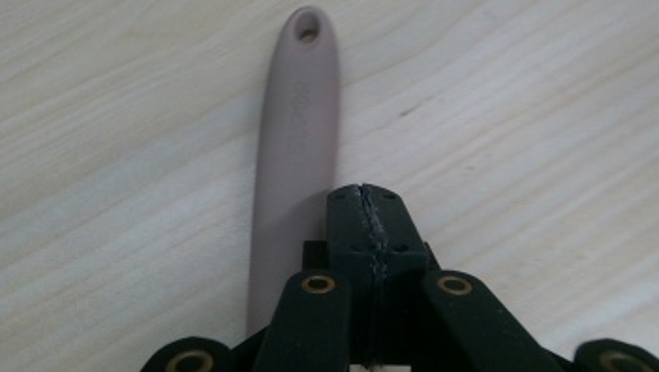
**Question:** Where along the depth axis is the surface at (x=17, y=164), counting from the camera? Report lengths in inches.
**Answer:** I'd say 5.2 in.

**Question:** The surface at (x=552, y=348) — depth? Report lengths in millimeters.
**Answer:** I'd estimate 110 mm.

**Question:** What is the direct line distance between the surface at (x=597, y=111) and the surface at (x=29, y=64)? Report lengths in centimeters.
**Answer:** It comes to 19.6 cm.

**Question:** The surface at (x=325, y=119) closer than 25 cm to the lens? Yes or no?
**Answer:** yes

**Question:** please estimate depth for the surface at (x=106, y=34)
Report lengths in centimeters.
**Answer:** 14.9 cm from the camera.

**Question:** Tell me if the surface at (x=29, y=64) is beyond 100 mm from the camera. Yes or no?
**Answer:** yes

